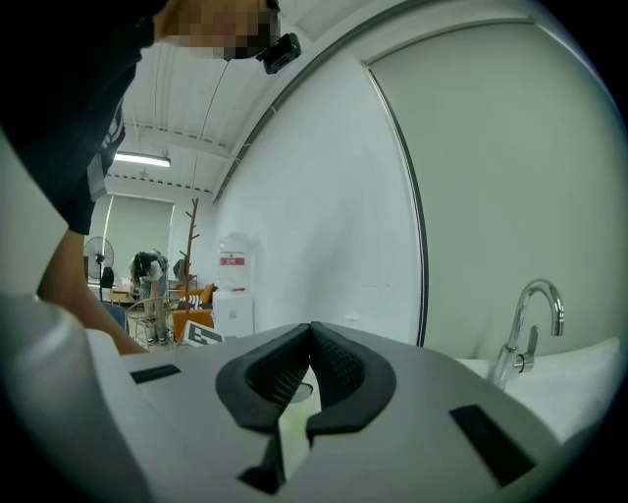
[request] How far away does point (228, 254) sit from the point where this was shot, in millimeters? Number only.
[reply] 1026
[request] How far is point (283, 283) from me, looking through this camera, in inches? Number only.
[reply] 32
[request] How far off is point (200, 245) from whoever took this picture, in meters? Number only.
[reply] 3.07
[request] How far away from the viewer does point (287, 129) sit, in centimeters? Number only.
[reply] 99
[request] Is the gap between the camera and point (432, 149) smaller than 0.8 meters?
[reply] yes
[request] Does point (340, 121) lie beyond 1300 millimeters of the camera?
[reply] no
